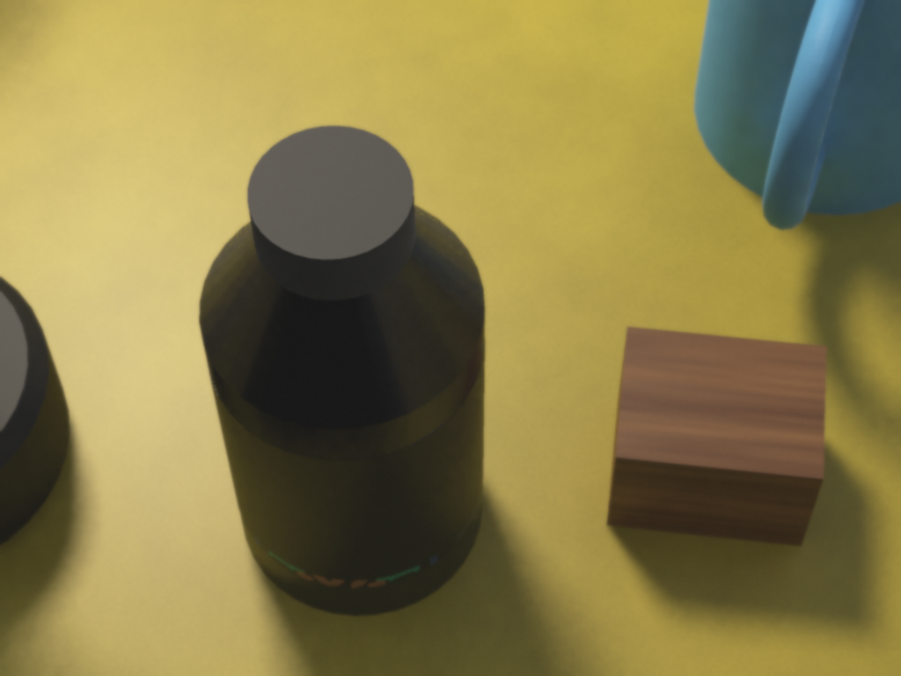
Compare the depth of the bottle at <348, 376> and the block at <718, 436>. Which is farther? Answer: The block
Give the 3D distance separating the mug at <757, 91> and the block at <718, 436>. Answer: 9 cm
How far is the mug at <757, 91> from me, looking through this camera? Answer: 47 cm
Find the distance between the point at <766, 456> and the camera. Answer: 42 cm
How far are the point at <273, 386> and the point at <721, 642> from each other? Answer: 13 cm
